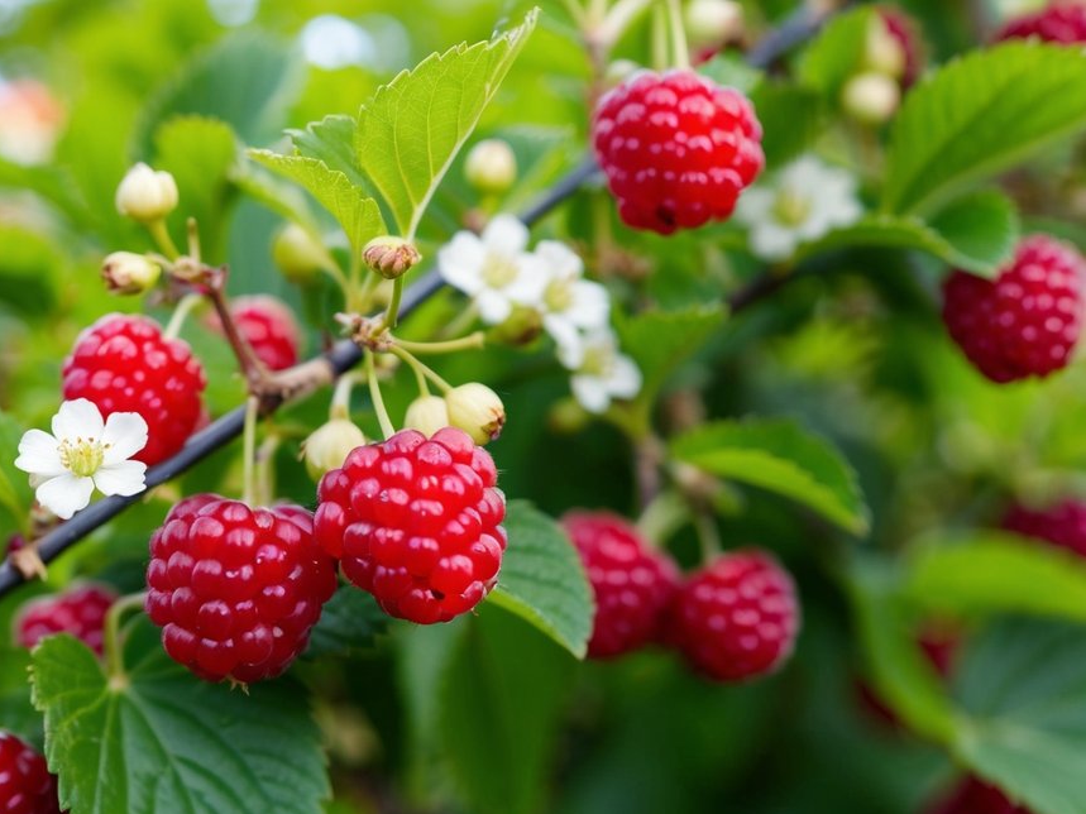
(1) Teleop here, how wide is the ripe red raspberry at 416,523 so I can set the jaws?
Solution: 0.8 inches.
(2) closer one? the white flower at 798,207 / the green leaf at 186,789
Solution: The green leaf.
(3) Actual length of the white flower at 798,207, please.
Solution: 0.6 inches.
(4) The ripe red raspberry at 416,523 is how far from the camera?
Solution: 7.6 inches.
